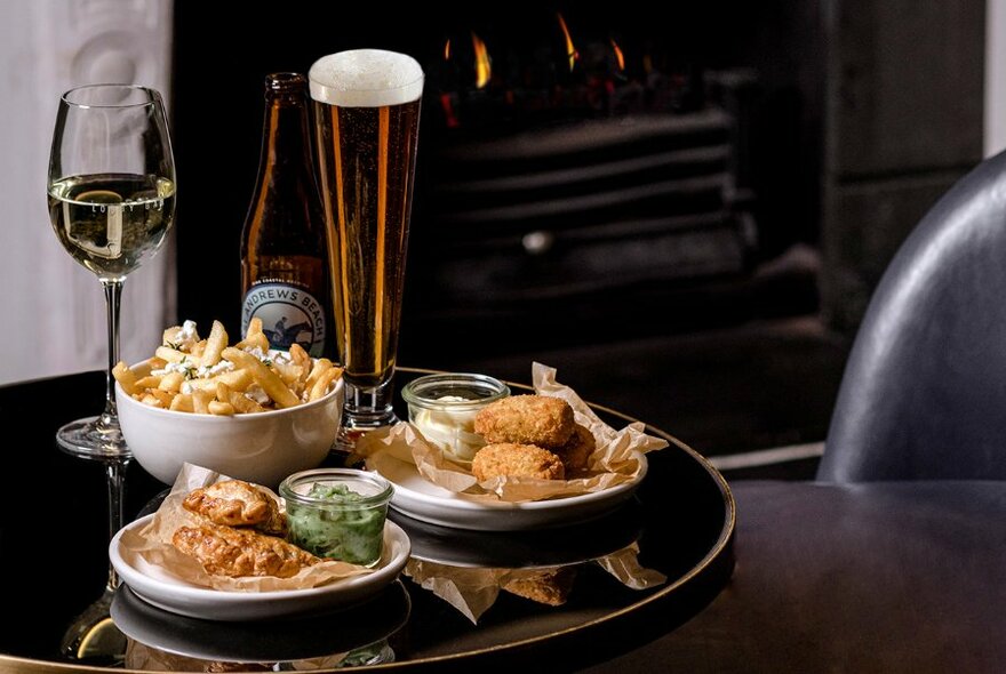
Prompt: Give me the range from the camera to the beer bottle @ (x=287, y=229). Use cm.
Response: roughly 146.0 cm

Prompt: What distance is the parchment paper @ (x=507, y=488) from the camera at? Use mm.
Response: roughly 1231 mm

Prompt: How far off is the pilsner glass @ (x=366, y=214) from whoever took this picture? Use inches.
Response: roughly 53.4 in

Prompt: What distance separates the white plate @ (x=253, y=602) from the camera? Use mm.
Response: roughly 1101 mm

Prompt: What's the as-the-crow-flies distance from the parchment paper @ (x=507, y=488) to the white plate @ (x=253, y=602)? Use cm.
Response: roughly 18.6 cm

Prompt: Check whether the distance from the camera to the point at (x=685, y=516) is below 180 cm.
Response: yes

